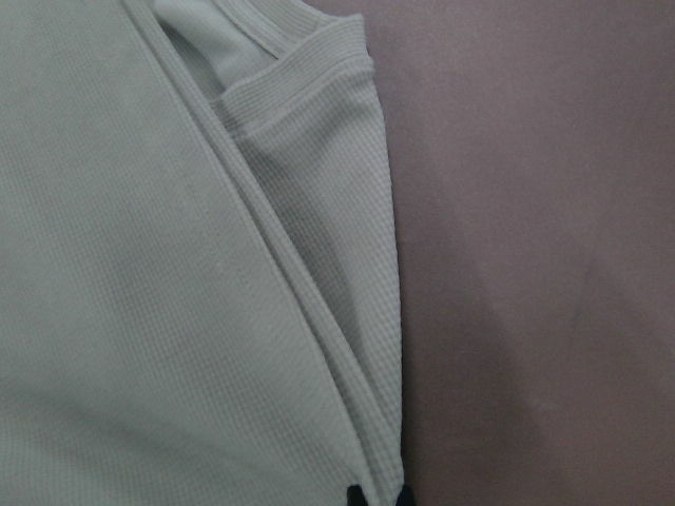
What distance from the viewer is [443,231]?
180mm

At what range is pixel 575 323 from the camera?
6.53 inches

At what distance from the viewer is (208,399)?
17.2 centimetres

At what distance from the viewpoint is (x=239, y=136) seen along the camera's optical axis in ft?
0.657

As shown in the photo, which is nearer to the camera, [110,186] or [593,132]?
[593,132]

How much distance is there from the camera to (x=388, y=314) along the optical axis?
17.0 cm

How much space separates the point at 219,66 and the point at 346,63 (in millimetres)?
56

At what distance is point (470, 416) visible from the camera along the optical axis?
168 millimetres

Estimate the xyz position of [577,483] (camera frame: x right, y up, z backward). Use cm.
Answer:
(7.7, -7.5, -15.8)

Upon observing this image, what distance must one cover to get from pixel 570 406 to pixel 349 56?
0.152 meters

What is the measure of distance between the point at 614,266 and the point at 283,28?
6.28 inches

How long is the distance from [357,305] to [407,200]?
0.144ft

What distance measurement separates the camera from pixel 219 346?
177 mm

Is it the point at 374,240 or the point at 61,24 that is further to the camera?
the point at 61,24

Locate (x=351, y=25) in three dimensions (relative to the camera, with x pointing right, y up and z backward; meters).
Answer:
(0.005, 0.091, -0.196)

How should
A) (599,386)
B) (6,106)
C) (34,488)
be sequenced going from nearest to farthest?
1. (599,386)
2. (34,488)
3. (6,106)

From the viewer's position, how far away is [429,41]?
0.193 m

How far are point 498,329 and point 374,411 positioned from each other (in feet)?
0.173

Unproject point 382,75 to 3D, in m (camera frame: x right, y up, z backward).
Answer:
(0.017, 0.070, -0.194)

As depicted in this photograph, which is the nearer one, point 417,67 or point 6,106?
point 417,67

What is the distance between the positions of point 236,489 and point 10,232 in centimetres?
14.7

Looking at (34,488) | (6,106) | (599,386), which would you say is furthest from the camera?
(6,106)

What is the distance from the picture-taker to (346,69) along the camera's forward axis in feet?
0.641
